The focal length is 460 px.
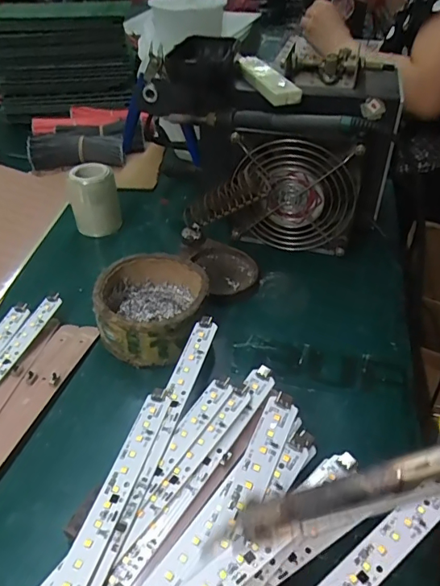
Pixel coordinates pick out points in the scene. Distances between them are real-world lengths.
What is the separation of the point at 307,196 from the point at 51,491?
0.30 metres

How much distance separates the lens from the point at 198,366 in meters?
0.31

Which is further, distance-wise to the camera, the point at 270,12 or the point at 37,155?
the point at 270,12

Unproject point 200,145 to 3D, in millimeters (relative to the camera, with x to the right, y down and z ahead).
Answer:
(-19, -145, 455)

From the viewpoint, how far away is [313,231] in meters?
0.43

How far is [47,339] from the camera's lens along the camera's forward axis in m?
0.36

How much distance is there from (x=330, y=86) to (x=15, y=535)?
15.65 inches

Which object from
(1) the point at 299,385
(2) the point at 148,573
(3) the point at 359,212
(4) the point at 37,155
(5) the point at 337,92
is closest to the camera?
(2) the point at 148,573

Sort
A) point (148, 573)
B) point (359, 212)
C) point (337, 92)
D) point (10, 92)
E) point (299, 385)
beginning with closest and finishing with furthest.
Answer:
point (148, 573) → point (299, 385) → point (337, 92) → point (359, 212) → point (10, 92)

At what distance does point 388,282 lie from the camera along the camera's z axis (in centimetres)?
45.5

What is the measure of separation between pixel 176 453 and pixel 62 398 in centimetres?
10.7

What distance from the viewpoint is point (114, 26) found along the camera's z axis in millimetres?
583

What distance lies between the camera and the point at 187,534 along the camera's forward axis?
0.24 metres

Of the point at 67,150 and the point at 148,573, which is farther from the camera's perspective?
the point at 67,150

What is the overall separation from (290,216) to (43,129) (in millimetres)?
367

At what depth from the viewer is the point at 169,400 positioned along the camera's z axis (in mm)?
292

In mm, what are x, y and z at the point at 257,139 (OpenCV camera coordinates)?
(31, -128, 387)

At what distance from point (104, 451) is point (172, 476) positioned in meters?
0.06

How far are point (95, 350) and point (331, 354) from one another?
183mm

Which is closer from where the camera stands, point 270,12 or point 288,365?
point 288,365

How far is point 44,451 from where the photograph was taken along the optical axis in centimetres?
29.8

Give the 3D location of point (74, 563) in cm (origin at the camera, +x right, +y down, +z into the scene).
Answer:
(-7.1, 13.2, 22.7)

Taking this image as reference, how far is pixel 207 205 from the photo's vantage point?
1.364 ft
